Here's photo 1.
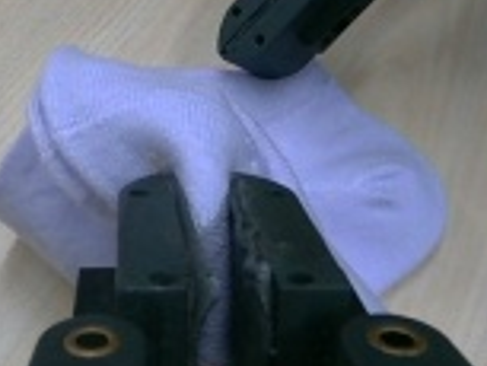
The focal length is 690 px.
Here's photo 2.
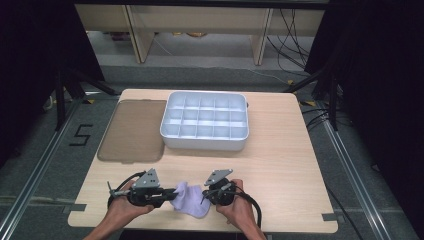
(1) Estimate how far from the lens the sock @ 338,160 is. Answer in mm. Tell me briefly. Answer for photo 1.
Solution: The sock @ 338,160 sits about 189 mm away.
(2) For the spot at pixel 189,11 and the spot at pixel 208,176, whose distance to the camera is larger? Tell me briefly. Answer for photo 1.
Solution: the spot at pixel 189,11
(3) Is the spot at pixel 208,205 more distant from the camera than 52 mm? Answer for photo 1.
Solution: yes
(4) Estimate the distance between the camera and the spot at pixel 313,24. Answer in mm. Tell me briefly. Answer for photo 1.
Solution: 180 mm.
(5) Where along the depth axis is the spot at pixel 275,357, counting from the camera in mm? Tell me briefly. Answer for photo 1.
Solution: The depth is 74 mm.
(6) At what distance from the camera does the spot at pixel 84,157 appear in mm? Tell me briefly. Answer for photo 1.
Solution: The spot at pixel 84,157 sits about 105 mm away.
